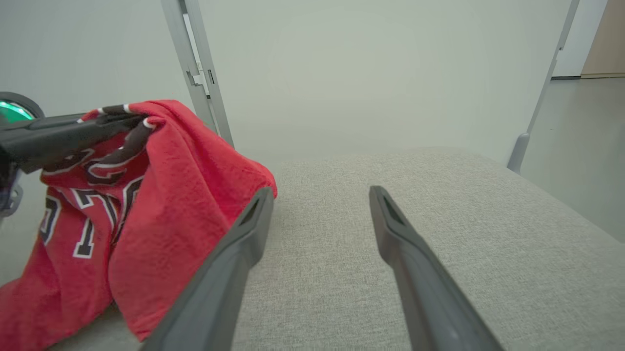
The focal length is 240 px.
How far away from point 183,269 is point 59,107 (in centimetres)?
79.2

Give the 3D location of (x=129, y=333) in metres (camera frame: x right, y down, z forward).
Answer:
(-0.145, 0.126, 0.183)

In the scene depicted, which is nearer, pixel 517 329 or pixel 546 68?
pixel 517 329

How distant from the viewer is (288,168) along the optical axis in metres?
0.400

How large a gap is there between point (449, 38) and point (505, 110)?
318mm

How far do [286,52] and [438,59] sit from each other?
16.36 inches

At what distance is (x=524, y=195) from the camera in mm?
316

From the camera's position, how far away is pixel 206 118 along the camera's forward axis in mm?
679

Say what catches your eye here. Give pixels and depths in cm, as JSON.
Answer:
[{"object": "garment", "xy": [171, 194], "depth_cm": 16.6}]

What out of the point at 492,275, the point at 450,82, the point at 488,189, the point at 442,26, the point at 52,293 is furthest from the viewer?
the point at 450,82

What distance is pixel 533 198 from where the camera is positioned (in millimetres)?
310

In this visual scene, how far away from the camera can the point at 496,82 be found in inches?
27.50

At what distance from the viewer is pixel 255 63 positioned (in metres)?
0.623

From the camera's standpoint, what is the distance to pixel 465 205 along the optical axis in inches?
11.67

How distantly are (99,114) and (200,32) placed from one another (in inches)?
20.71

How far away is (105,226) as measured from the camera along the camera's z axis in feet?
0.575

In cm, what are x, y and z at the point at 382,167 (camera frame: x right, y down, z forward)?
(11.3, -1.2, 39.2)

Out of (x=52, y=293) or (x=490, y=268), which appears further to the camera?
(x=490, y=268)
